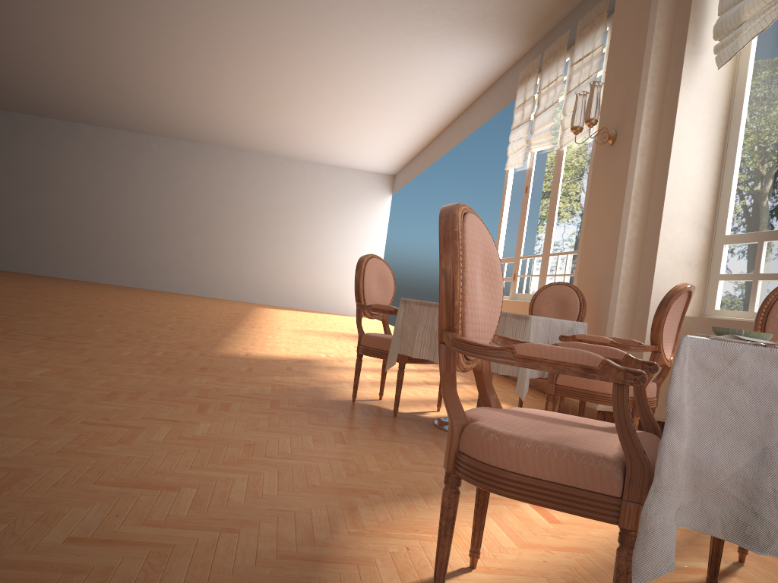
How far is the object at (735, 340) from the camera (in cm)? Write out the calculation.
Opposite edges: (707, 335), (773, 345)
True size ≈ 13.1 cm
Size in pixels = √((773 − 707)² + (345 − 335)²) = 67 px
Focal length ≈ 670 px
Distance = focal length × true size ÷ size in pixels = 670 × 13.1 ÷ 67 = 131.0 cm
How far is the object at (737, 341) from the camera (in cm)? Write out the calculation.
Opposite edges: (706, 335), (777, 346)
True size ≈ 14.1 cm
Size in pixels = √((777 − 706)² + (346 − 335)²) = 72 px
Distance = focal length × true size ÷ size in pixels = 670 × 14.1 ÷ 72 = 131.2 cm
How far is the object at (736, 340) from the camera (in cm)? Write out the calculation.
Opposite edges: (706, 335), (766, 342)
True size ≈ 12.1 cm
Size in pixels = √((766 − 706)² + (342 − 335)²) = 60 px
Distance = focal length × true size ÷ size in pixels = 670 × 12.1 ÷ 60 = 135.1 cm
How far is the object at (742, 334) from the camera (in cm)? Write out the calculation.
Opposite edges: (712, 330), (772, 337)
True size ≈ 12.9 cm
Size in pixels = √((772 − 712)² + (337 − 330)²) = 60 px
Distance = focal length × true size ÷ size in pixels = 670 × 12.9 ÷ 60 = 144.1 cm
